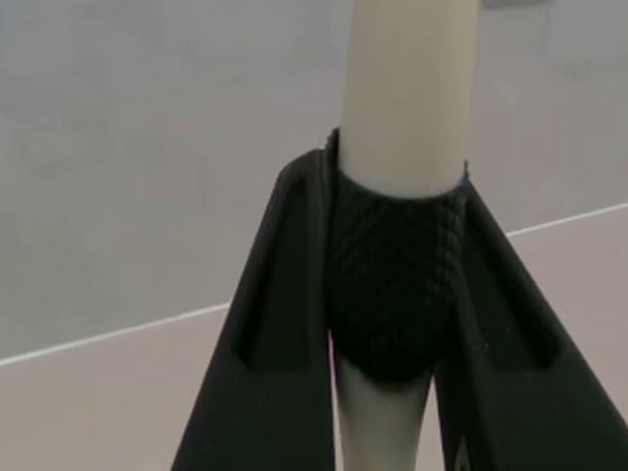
[request] please estimate depth for the point at column 17, row 217
A rough figure will do.
[reply] 51 centimetres
[request] So which is further, the handle at column 412, row 7 or the point at column 511, row 5?
[reply] the point at column 511, row 5
[request] Please determine how far apart the point at column 17, row 217 and the handle at column 412, row 7 are. A rough figure will do.
[reply] 50 centimetres
